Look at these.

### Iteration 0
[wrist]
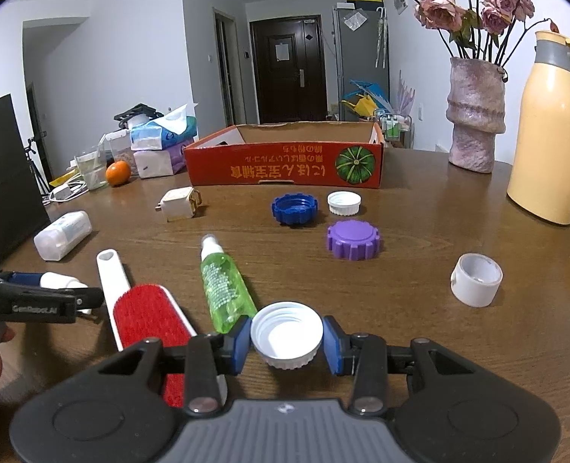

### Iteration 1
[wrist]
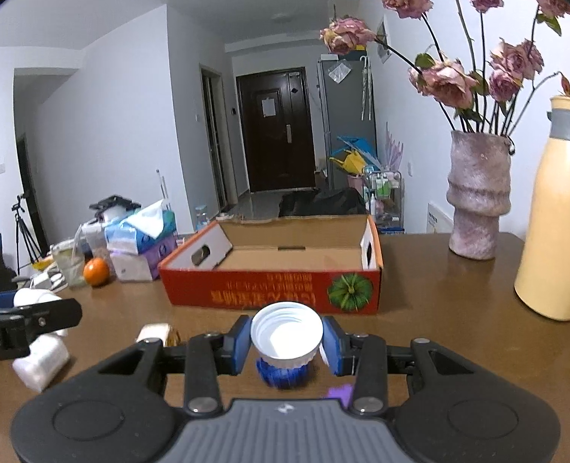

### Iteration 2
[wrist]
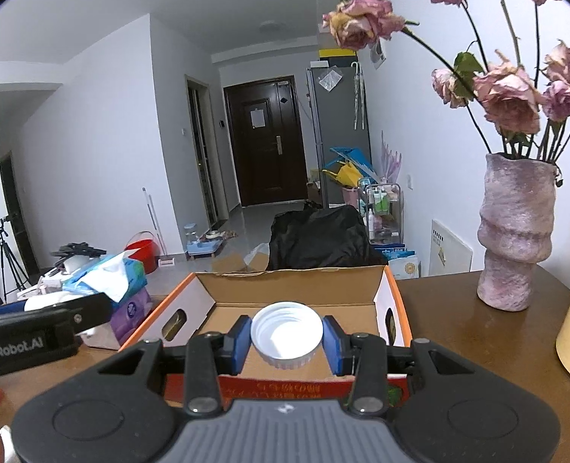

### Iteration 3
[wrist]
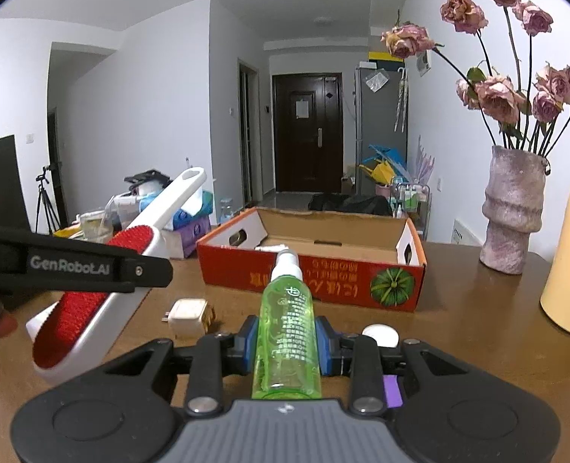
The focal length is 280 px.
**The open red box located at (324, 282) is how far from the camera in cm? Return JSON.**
{"value_cm": 36.4}

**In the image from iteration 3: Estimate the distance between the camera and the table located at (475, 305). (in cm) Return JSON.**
{"value_cm": 34.1}

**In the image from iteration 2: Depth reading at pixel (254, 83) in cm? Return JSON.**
{"value_cm": 414.5}

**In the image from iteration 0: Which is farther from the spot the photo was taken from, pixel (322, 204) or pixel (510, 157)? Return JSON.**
{"value": "pixel (510, 157)"}

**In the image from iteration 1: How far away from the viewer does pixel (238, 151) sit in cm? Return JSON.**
{"value_cm": 449.7}

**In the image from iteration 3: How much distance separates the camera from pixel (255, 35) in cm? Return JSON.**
{"value_cm": 356.7}

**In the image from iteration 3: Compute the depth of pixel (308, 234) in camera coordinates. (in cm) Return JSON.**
{"value_cm": 59.4}

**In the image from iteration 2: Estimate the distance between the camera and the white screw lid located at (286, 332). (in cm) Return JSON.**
{"value_cm": 13.1}

